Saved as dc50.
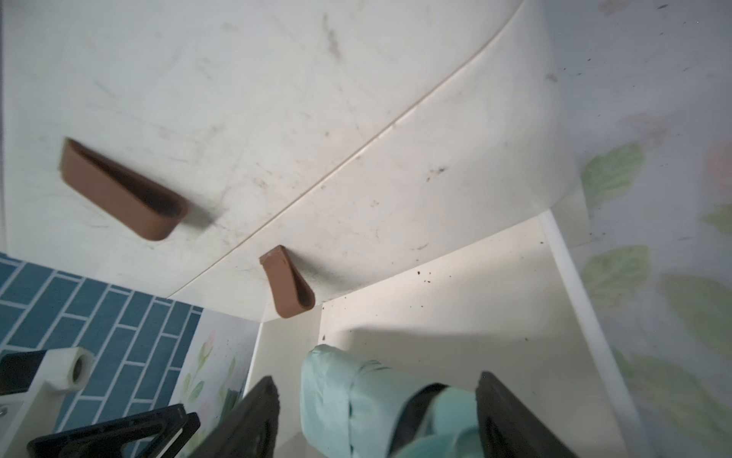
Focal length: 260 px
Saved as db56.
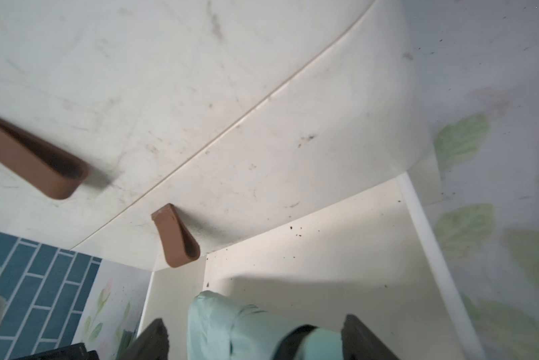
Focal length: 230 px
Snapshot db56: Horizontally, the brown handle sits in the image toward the left.
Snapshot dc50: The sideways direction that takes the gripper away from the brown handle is right.
